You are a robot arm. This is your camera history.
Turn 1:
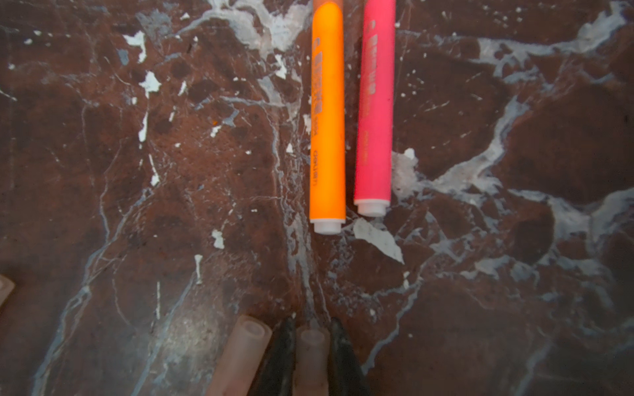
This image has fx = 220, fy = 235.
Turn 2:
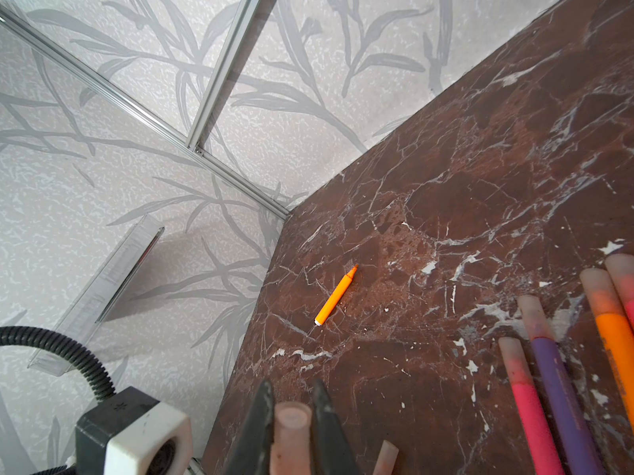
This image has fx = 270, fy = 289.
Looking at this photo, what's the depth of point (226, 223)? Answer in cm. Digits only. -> 86.7
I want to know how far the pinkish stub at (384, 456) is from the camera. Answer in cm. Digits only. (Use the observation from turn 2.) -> 27.8
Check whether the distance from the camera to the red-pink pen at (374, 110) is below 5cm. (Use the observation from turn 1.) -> no
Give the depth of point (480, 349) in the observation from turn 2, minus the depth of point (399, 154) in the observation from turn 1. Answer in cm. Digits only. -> 16.6
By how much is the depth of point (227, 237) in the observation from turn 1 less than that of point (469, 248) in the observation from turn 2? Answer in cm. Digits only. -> 23.5
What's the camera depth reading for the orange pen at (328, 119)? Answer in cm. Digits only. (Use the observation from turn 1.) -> 9.7
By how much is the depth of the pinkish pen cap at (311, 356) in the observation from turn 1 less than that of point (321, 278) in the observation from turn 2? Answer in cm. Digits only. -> 46.5
